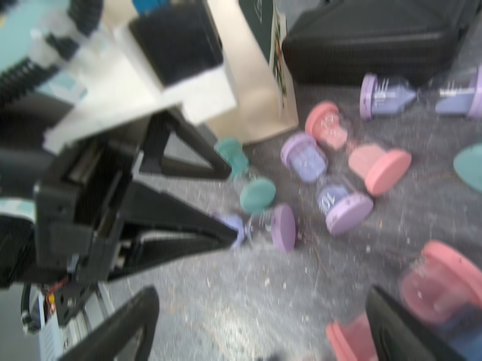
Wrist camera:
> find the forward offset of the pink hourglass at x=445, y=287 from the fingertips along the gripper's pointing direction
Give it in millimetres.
31 mm in the pointing direction.
